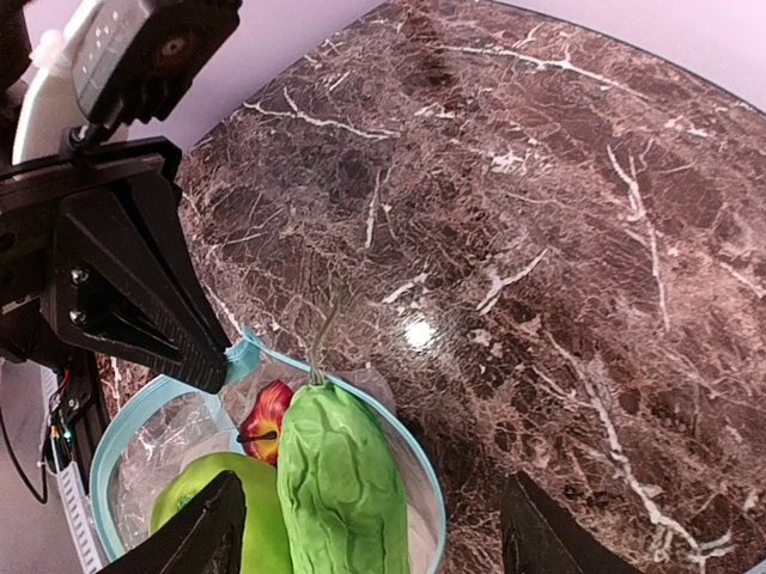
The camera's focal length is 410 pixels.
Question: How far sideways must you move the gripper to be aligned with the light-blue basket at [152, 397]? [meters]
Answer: Roughly 0.089 m to the left for the light-blue basket at [152, 397].

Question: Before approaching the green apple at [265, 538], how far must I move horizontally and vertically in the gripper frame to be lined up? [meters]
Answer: The in-plane displacement from the gripper axis to the green apple at [265, 538] amounts to 0.040 m to the left and 0.053 m down.

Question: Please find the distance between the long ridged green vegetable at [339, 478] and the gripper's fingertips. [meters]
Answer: About 0.018 m from the long ridged green vegetable at [339, 478].

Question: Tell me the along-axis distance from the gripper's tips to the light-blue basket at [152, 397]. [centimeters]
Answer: 5.0 cm along the approach axis.

